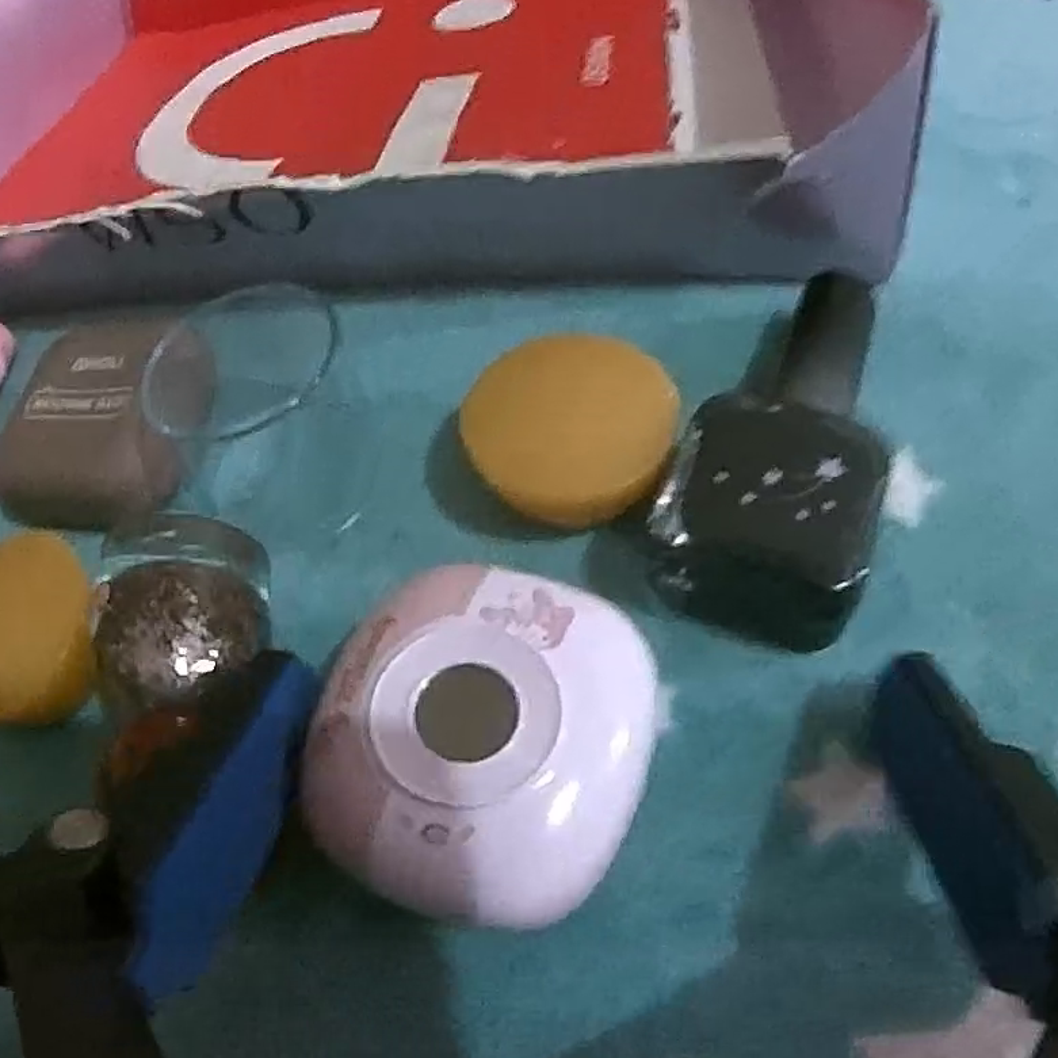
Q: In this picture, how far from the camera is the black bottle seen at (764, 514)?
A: Around 12.2 cm
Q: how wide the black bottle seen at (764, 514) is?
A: Around 3.3 cm
